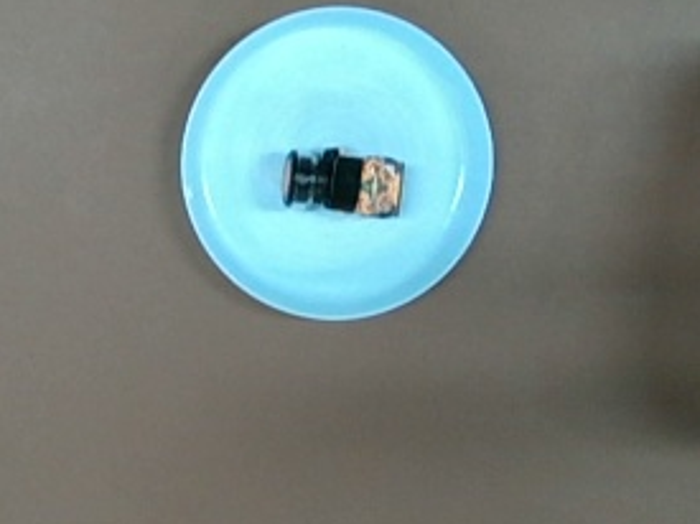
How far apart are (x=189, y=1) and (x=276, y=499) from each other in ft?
1.033

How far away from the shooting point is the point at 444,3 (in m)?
0.611

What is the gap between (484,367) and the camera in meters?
0.639

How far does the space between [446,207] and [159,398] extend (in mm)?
213

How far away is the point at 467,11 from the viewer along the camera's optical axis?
613 millimetres

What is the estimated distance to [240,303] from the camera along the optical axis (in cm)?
61.1

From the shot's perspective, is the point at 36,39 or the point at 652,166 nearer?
the point at 36,39

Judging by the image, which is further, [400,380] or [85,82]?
[400,380]

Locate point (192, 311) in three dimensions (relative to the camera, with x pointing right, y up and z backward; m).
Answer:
(-0.099, -0.031, -0.607)

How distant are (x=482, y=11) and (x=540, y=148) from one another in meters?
0.091

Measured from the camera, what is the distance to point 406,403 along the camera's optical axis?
2.079 ft

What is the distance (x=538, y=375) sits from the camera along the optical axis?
0.645m

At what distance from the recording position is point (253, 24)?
0.594 m

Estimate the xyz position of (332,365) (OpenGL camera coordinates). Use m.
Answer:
(-0.013, -0.065, -0.624)

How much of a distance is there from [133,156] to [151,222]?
0.137 ft

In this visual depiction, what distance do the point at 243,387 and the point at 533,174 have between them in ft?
0.732

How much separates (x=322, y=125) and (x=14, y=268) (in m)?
0.208

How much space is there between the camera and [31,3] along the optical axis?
57.2cm

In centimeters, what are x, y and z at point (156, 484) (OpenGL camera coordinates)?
(-12.3, -14.1, -61.4)

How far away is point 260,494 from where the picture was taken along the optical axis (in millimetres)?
625
